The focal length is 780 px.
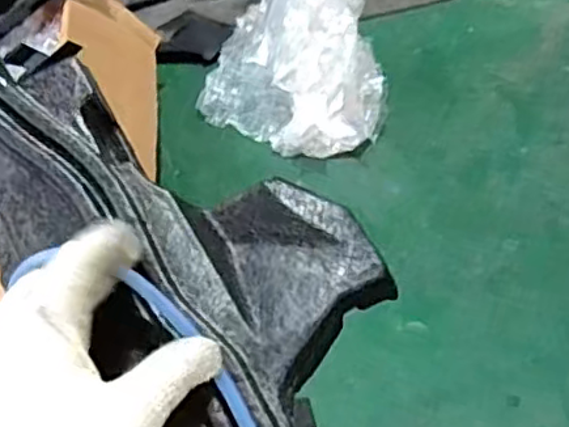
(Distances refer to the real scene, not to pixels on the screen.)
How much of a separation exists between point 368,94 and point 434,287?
0.441 meters

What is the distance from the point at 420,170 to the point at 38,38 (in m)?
0.711

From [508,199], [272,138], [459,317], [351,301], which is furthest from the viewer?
[272,138]

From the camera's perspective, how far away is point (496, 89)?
1.550m

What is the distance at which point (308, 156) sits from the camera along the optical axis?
4.633 ft

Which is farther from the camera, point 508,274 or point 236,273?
point 508,274

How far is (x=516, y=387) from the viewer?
3.465ft

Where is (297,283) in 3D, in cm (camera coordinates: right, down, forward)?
(0.8, 4.2, 46.5)

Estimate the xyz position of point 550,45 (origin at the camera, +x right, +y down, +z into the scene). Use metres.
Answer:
(0.552, -0.350, 1.624)

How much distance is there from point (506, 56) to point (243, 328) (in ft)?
4.352

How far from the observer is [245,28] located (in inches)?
64.86

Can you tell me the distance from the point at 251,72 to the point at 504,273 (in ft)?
2.196

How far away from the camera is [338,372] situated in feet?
3.472

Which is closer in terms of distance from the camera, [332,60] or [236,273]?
[236,273]

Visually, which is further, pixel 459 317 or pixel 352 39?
pixel 352 39

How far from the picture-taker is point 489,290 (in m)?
1.170

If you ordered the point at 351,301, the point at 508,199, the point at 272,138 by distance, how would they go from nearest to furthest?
1. the point at 351,301
2. the point at 508,199
3. the point at 272,138

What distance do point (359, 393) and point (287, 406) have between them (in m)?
0.625

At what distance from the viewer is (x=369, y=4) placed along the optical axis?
5.932 feet

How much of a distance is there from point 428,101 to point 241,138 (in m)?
0.378

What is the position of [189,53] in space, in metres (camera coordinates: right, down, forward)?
(-0.207, -0.347, 1.666)

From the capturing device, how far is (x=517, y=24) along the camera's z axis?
170.7 cm

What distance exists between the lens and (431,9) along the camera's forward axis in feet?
5.899
